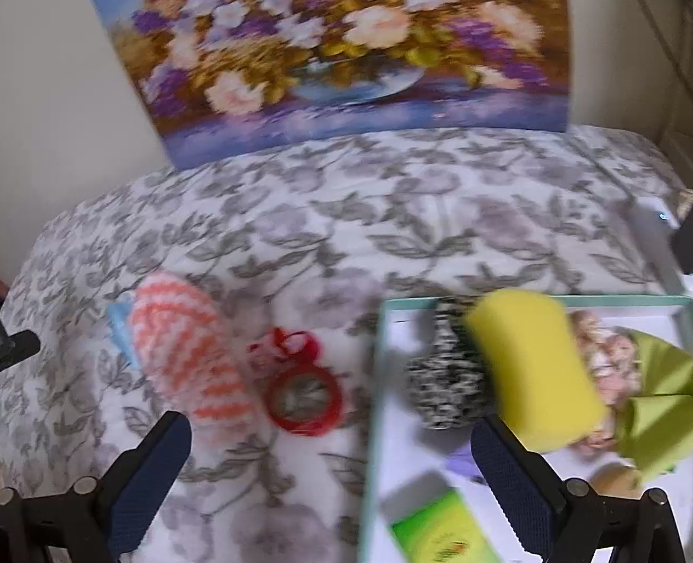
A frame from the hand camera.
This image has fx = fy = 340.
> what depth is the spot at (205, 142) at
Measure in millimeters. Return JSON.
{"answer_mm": 448}
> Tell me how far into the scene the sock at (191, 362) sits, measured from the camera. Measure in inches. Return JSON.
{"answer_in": 9.7}
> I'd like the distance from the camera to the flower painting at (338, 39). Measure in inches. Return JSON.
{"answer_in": 12.9}
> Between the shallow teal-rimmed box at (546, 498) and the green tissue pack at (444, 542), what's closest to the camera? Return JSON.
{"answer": "shallow teal-rimmed box"}
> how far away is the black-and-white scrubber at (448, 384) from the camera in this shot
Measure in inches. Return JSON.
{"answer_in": 7.5}
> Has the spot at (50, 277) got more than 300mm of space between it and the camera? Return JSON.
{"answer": true}
